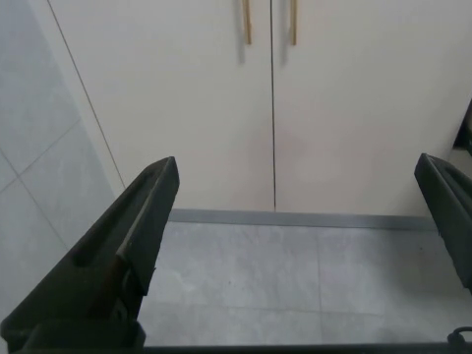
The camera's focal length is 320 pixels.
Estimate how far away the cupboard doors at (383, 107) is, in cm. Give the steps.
Actual size ≈ 42.2 cm
Edges: (274, 107), (466, 107)
Size in pixels = 466 - 274 = 192 px
Depth = focal length · actual size / size in pixels = 320 · 42.2 / 192 = 70.3 cm
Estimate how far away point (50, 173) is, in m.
0.648
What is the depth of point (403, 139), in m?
0.756
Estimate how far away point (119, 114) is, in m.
0.733
